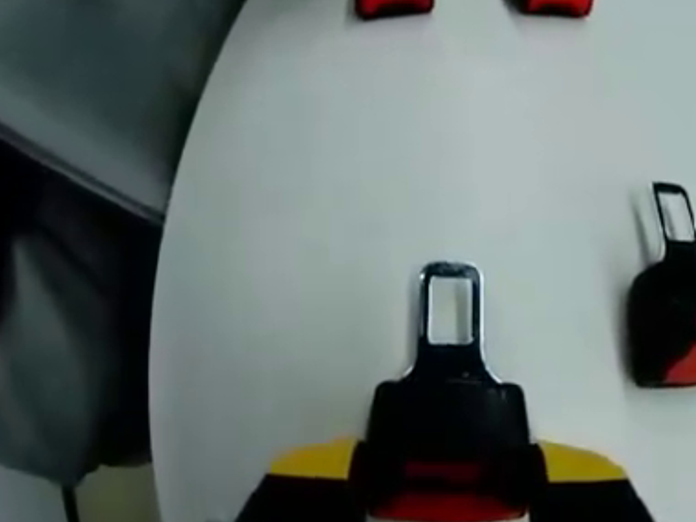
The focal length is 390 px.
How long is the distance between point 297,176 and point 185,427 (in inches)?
4.82

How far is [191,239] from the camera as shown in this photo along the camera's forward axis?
0.180 m

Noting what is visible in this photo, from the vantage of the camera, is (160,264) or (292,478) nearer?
(292,478)

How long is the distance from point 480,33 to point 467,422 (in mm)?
214

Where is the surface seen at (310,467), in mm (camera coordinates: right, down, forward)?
(-12, 51, 88)

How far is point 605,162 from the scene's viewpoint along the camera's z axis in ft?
0.487

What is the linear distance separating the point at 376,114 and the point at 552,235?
10.3 centimetres

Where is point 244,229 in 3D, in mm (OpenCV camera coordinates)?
(-48, -14, 174)

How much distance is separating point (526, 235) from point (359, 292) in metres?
0.071

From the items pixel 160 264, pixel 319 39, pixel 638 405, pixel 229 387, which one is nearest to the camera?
pixel 638 405

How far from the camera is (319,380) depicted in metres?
0.141

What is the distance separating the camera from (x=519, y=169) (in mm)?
156

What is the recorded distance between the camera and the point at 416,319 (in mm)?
141

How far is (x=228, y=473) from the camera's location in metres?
0.134

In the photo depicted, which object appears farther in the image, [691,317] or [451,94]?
[451,94]

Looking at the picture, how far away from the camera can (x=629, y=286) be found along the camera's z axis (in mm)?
125

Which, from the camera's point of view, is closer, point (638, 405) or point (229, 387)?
point (638, 405)

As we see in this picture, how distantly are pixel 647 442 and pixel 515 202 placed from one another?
0.372 ft

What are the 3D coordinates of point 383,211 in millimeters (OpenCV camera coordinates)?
(15, -21, 162)

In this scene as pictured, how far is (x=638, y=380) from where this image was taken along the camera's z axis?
0.108 metres

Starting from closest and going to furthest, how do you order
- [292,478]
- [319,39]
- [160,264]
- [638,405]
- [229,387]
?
[292,478] < [638,405] < [229,387] < [160,264] < [319,39]

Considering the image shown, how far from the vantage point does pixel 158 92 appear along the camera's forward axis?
0.215 metres

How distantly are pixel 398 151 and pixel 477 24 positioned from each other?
11.6 centimetres
